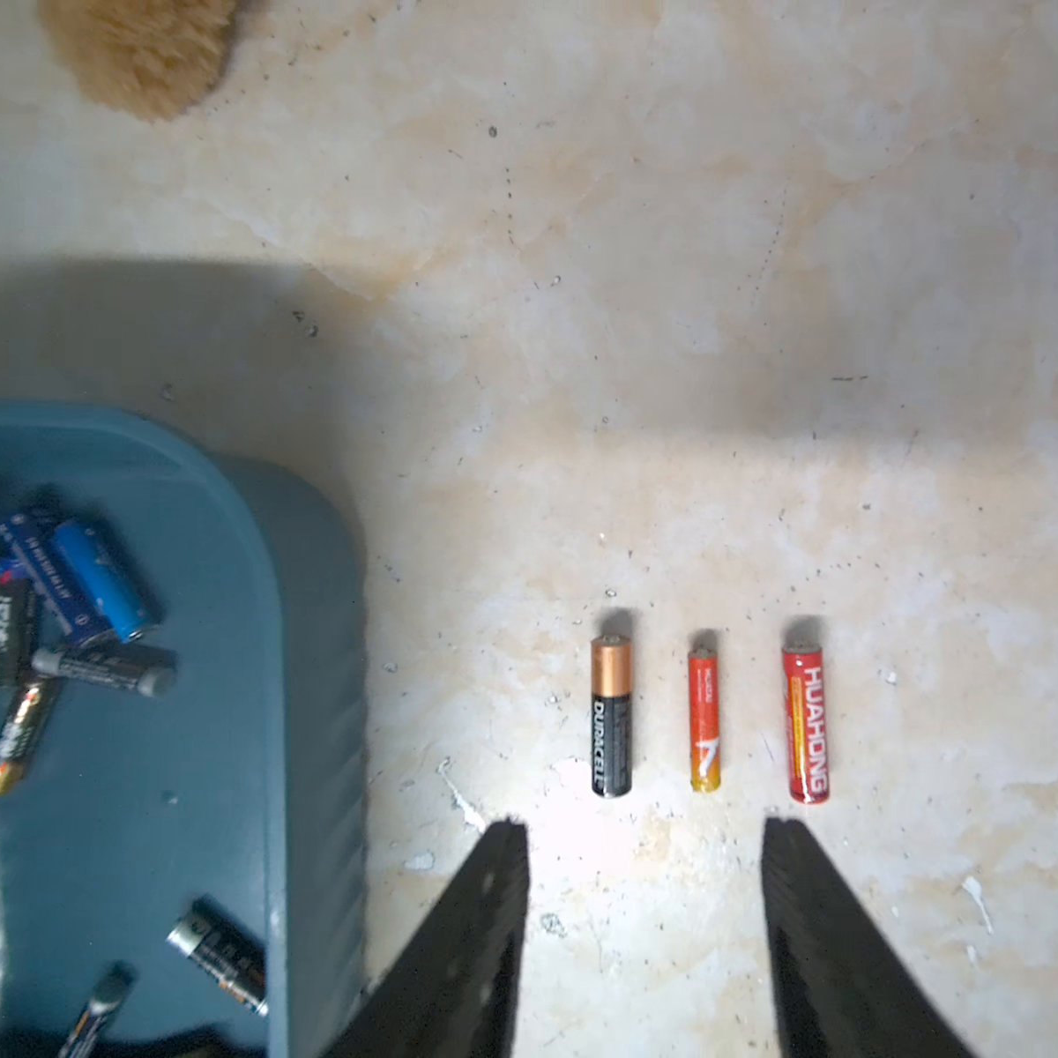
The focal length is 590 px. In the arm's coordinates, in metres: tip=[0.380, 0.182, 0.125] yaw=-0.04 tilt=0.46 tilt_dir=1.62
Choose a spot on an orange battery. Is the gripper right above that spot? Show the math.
Orange battery: at (704, 663)
Going straight down, the gripper lands at: (644, 676)
Error right in the picture ≈ 0.019 m
Error up in the picture ≈ 0.006 m
Picture right, in the arm's axes = (cos(yaw), sin(yaw)) = (cos(-0.04), sin(-0.04)) = (0.999, -0.040)
Picture up, in the arm's axes = (-sin(yaw), cos(yaw)) = (0.040, 0.999)
Move = error right × picture right + error up × picture up = 0.019 × (0.999, -0.040) + 0.006 × (0.040, 0.999) = (0.019, 0.005) m
Goal = tip + move = (0.380, 0.182) + (0.019, 0.005) = (0.399, 0.187) m
Distance to move = √(0.019² + 0.005²) = 0.01965 m
Lined up (within 0.02 m)? 0.01965 < 0.02, so yes
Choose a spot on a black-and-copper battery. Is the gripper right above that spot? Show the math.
Black-and-copper battery: at (610, 648)
Going straight down, the gripper lands at: (644, 676)
Error right in the picture ≈ -0.011 m
Error up in the picture ≈ 0.011 m
Picture right, in the arm's axes = (cos(yaw), sin(yaw)) = (cos(-0.04), sin(-0.04)) = (0.999, -0.040)
Picture up, in the arm's axes = (-sin(yaw), cos(yaw)) = (0.040, 0.999)
Move = error right × picture right + error up × picture up = -0.011 × (0.999, -0.040) + 0.011 × (0.040, 0.999) = (-0.011, 0.011) m
Goal = tip + move = (0.380, 0.182) + (-0.011, 0.011) = (0.369, 0.193) m
Distance to move = √((-0.011)² + 0.011²) = 0.016 m
Lined up (within 0.02 m)? 0.016 < 0.02, so yes
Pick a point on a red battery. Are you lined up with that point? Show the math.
Red battery: at (804, 659)
Going straight down, the gripper lands at: (644, 676)
Error right in the picture ≈ 0.052 m
Error up in the picture ≈ 0.009 m
Picture right, in the arm's axes = (cos(yaw), sin(yaw)) = (cos(-0.04), sin(-0.04)) = (0.999, -0.040)
Picture up, in the arm's axes = (-sin(yaw), cos(yaw)) = (0.040, 0.999)
Move = error right × picture right + error up × picture up = 0.052 × (0.999, -0.040) + 0.009 × (0.040, 0.999) = (0.052, 0.007) m
Goal = tip + move = (0.380, 0.182) + (0.052, 0.007) = (0.432, 0.189) m
Distance to move = √(0.052² + 0.007²) = 0.052 m
Lined up (within 0.02 m)? 0.052 ≥ 0.02, so no
